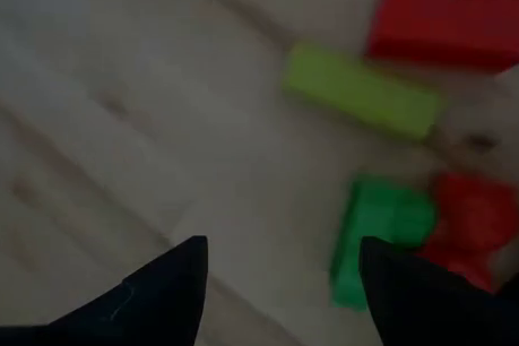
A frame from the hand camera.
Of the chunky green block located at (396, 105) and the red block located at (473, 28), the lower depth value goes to the red block.
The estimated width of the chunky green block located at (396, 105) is 2 cm.
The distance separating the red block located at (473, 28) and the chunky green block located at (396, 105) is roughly 4 cm.
